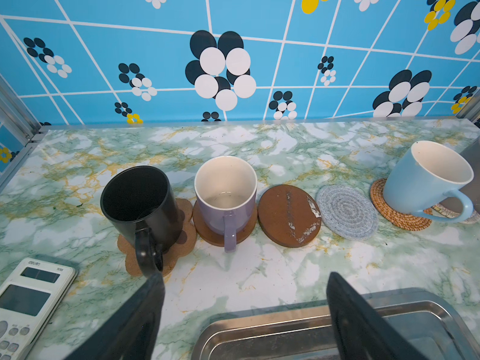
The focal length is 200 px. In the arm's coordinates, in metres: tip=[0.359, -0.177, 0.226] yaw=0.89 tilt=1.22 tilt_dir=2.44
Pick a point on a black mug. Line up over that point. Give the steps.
Black mug: at (139, 206)
Where the gripper would land: (232, 337)
Offset right in the picture ≈ -0.149 m
Offset up in the picture ≈ 0.144 m
Picture right, in the arm's axes = (cos(yaw), sin(yaw)) = (cos(0.89), sin(0.89)) = (0.629, 0.777)
Picture up, in the arm's axes = (-sin(yaw), cos(yaw)) = (-0.777, 0.629)
Move = offset right × picture right + offset up × picture up = -0.149 × (0.629, 0.777) + 0.144 × (-0.777, 0.629) = (-0.206, -0.025) m
Goal = tip + move = (0.359, -0.177) + (-0.206, -0.025) = (0.153, -0.202) m
Distance to move = √((-0.206)² + (-0.025)²) = 0.208 m
Already lined up (within 0.02 m)? 0.208 ≥ 0.02, so no
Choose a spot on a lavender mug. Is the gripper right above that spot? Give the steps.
Lavender mug: at (226, 180)
Where the gripper would land: (232, 337)
Offset right in the picture ≈ -0.015 m
Offset up in the picture ≈ 0.186 m
Picture right, in the arm's axes = (cos(yaw), sin(yaw)) = (cos(0.89), sin(0.89)) = (0.629, 0.777)
Picture up, in the arm's axes = (-sin(yaw), cos(yaw)) = (-0.777, 0.629)
Move = offset right × picture right + offset up × picture up = -0.015 × (0.629, 0.777) + 0.186 × (-0.777, 0.629) = (-0.154, 0.105) m
Goal = tip + move = (0.359, -0.177) + (-0.154, 0.105) = (0.205, -0.072) m
Distance to move = √((-0.154)² + 0.105²) = 0.186 m
Lined up (within 0.02 m)? 0.186 ≥ 0.02, so no
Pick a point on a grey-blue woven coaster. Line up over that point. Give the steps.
Grey-blue woven coaster: at (349, 213)
Where the gripper would land: (232, 337)
Offset right in the picture ≈ 0.202 m
Offset up in the picture ≈ 0.161 m
Picture right, in the arm's axes = (cos(yaw), sin(yaw)) = (cos(0.89), sin(0.89)) = (0.629, 0.777)
Picture up, in the arm's axes = (-sin(yaw), cos(yaw)) = (-0.777, 0.629)
Move = offset right × picture right + offset up × picture up = 0.202 × (0.629, 0.777) + 0.161 × (-0.777, 0.629) = (0.002, 0.258) m
Goal = tip + move = (0.359, -0.177) + (0.002, 0.258) = (0.361, 0.081) m
Distance to move = √(0.002² + 0.258²) = 0.258 m
Already lined up (within 0.02 m)? 0.258 ≥ 0.02, so no
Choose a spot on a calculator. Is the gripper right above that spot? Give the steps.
Calculator: at (2, 331)
Where the gripper would land: (232, 337)
Offset right in the picture ≈ -0.261 m
Offset up in the picture ≈ 0.006 m
Picture right, in the arm's axes = (cos(yaw), sin(yaw)) = (cos(0.89), sin(0.89)) = (0.629, 0.777)
Picture up, in the arm's axes = (-sin(yaw), cos(yaw)) = (-0.777, 0.629)
Move = offset right × picture right + offset up × picture up = -0.261 × (0.629, 0.777) + 0.006 × (-0.777, 0.629) = (-0.169, -0.199) m
Goal = tip + move = (0.359, -0.177) + (-0.169, -0.199) = (0.190, -0.376) m
Distance to move = √((-0.169)² + (-0.199)²) = 0.261 m
Lined up (within 0.02 m)? 0.261 ≥ 0.02, so no
